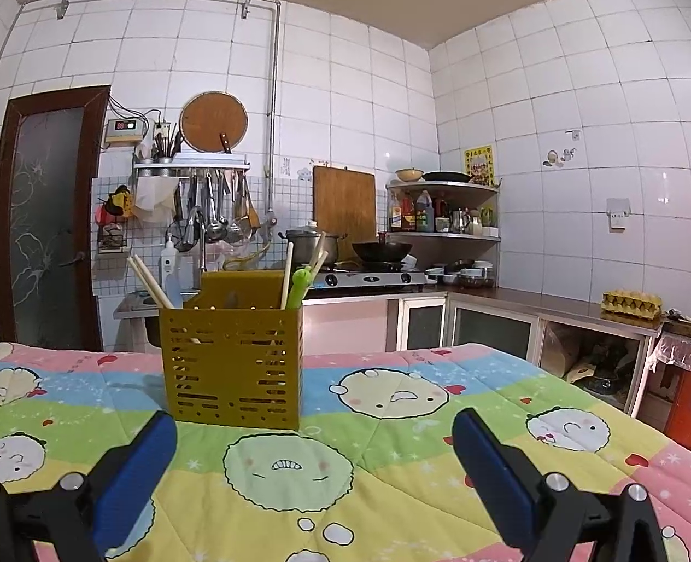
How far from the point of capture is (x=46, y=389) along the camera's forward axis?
31.3 centimetres

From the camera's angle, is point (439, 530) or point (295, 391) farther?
point (295, 391)

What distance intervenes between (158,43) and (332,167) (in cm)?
133.1

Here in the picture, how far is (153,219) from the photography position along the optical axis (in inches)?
53.71

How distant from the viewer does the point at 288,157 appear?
1.830 m

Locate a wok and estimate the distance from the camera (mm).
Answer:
[381,251], 1687 mm

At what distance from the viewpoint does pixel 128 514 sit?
0.057 meters

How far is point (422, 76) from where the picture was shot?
7.705 feet

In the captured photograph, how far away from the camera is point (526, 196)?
1847mm

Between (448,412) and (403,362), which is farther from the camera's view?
(403,362)

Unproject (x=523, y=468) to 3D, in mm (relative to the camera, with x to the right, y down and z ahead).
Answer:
(48, 47, 69)

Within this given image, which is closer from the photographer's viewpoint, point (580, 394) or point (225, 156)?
point (580, 394)

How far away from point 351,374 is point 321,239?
37.63 inches

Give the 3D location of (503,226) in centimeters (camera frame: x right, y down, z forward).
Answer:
(103.3, -36.8, 201.9)

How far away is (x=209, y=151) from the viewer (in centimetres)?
157.3

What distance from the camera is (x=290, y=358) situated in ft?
1.077

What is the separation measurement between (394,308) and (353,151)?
42.71 inches

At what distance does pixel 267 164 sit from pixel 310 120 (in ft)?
1.364
